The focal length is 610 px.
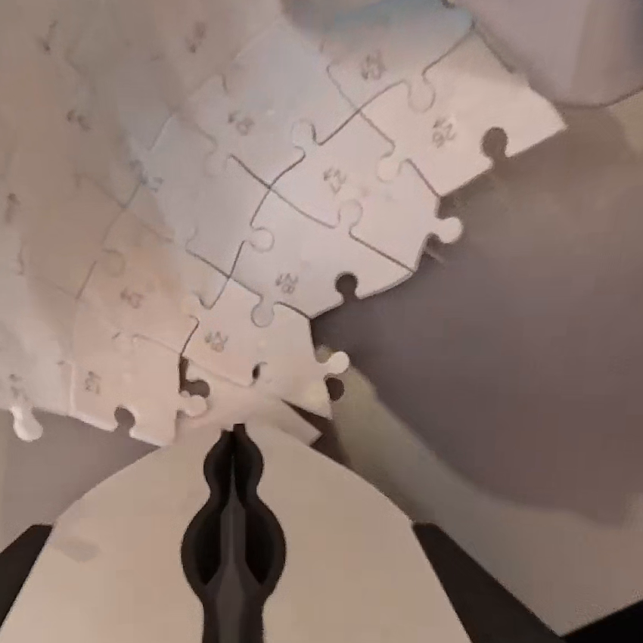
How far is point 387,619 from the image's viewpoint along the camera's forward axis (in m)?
0.073

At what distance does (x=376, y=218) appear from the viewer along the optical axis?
0.153m

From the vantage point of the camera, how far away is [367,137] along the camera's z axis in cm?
14.9

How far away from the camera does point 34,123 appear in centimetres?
11.3

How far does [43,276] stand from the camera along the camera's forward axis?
0.392 feet

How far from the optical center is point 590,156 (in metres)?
0.189

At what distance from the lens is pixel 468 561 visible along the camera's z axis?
8.6 cm

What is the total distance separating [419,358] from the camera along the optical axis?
0.532 ft

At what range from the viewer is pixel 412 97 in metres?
0.145
